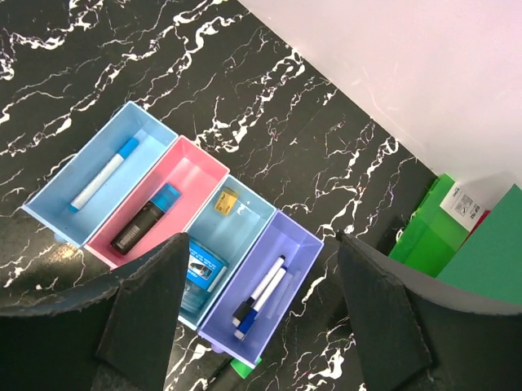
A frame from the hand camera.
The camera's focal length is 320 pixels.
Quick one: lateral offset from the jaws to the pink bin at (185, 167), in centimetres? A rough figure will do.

It's 11 centimetres left.

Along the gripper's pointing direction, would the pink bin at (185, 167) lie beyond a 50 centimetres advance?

no

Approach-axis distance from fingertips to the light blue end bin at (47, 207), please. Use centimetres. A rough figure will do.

The light blue end bin at (47, 207) is 15 centimetres ahead.

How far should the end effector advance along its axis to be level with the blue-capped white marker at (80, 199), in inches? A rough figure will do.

Estimated 7 inches.

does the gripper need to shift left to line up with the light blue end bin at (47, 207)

yes

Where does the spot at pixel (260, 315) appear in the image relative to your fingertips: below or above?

In the image, the spot at pixel (260, 315) is below the fingertips.

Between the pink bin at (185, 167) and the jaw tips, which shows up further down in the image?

In the image, the jaw tips appear further down.

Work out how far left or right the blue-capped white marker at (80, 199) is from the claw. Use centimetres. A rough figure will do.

23 centimetres left to line up with the blue-capped white marker at (80, 199).

